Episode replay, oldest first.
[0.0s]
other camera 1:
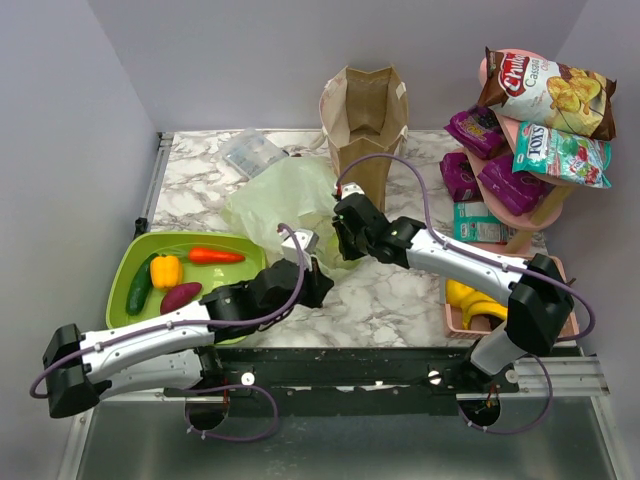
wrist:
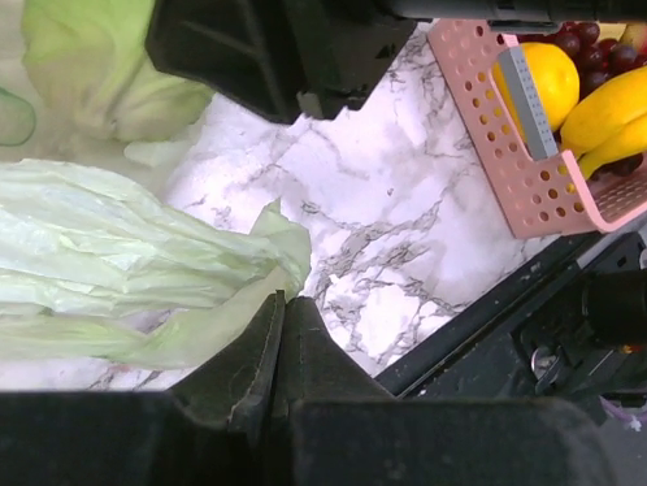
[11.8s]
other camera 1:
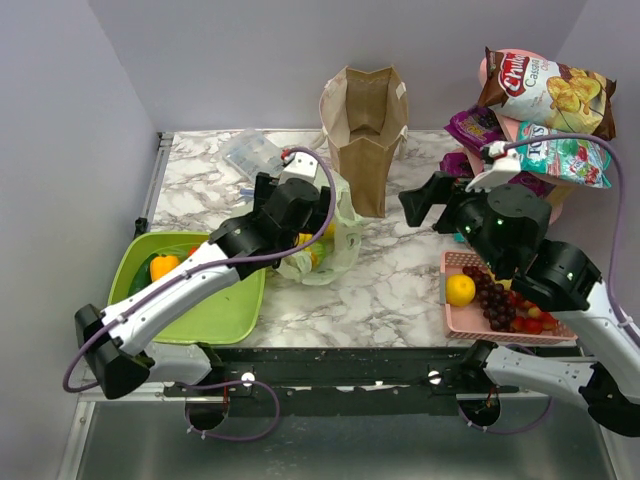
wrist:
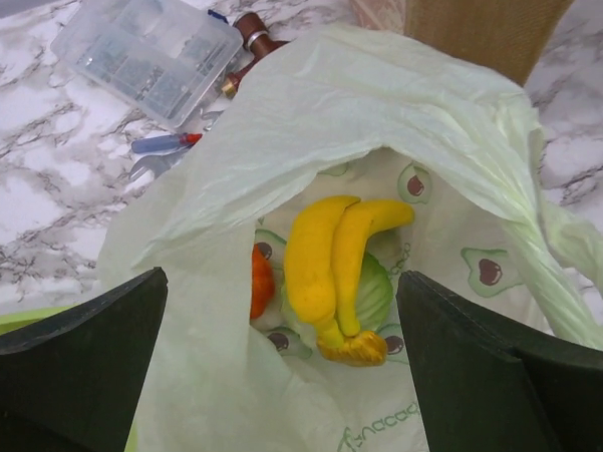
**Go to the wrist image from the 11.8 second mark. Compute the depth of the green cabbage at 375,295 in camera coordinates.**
Its depth is about 0.328 m.

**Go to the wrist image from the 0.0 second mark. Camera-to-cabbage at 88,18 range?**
Estimated at 0.224 m.

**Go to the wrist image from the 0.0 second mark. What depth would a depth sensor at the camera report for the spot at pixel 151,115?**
Its depth is about 0.251 m.

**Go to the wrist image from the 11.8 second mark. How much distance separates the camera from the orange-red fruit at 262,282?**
Estimated at 0.385 m.

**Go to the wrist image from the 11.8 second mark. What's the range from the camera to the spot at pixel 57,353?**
Estimated at 0.080 m.

